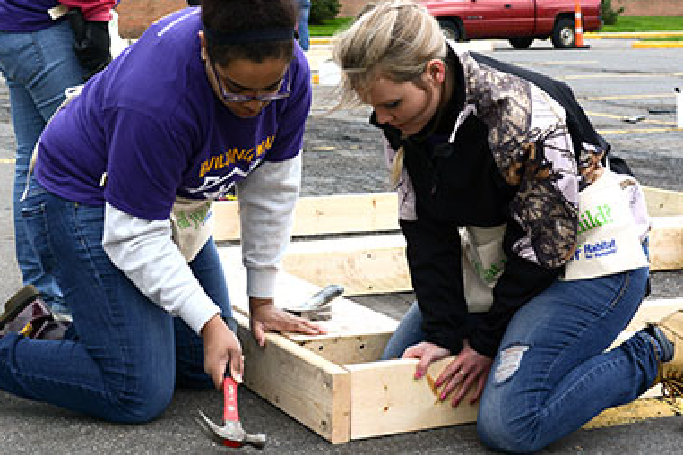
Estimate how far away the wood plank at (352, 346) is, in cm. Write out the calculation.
Edge pixels: (302, 344), (391, 336)
Real span ≈ 30.0 cm
Apparent span = √((391 - 302)² + (344 - 336)²) = 89 px
Focal length ≈ 1160 px
Depth = focal length × real span / apparent span = 1160 × 30.0 / 89 = 391.0 cm
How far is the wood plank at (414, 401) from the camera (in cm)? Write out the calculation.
Edge pixels: (350, 423), (477, 405)
Real span ≈ 38.0 cm
Apparent span = √((477 - 350)² + (423 - 405)²) = 128 px
Depth = focal length × real span / apparent span = 1160 × 38.0 / 128 = 344.4 cm
